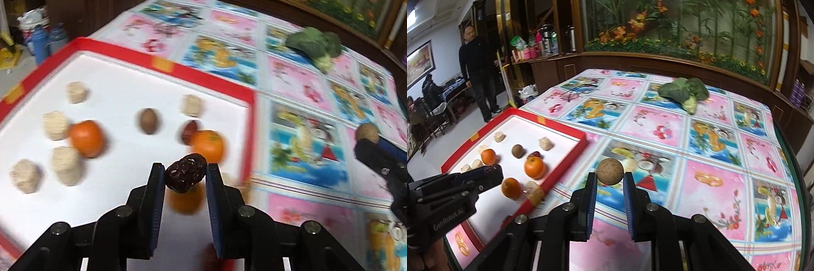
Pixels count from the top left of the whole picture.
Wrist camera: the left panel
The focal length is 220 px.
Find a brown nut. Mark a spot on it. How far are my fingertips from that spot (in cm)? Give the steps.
Where the fingertips would meet: pixel (184, 170), depth: about 13.1 cm
Brown nut: pixel (148, 121), depth: about 20.3 cm
Ahead = object depth - fingertip depth = 20.3 - 13.1 = 7.2 cm
Right of the fingertips: about -3.3 cm
Down from the fingertips: about -2.7 cm
Straight-line distance = sqrt(ahead^2 + right^2 + down^2) = sqrt(7.2^2 + (-3.3)^2 + (-2.7)^2) = 8.4 cm
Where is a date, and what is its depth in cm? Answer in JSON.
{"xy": [186, 173], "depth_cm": 11.2}
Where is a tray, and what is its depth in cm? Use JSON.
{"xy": [131, 57], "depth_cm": 27.7}
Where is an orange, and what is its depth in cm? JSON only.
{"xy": [186, 201], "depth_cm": 15.3}
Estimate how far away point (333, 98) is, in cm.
33.7
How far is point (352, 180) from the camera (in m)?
0.213
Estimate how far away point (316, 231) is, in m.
0.059
